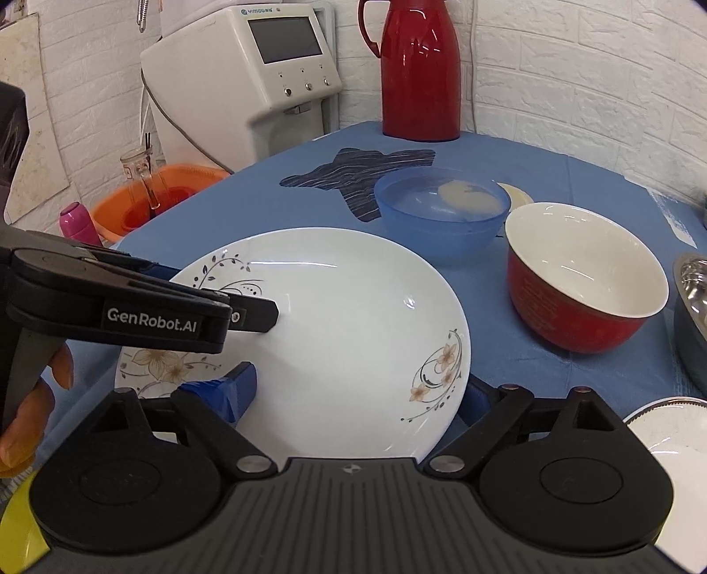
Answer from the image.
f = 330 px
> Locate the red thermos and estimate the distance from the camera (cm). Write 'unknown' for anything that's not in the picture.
x=420, y=71, 43.0 centimeters
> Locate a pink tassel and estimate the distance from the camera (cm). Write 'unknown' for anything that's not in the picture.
unknown
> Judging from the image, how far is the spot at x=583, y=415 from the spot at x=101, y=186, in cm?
103.3 centimeters.
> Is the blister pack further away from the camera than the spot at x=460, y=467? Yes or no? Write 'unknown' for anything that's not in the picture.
unknown
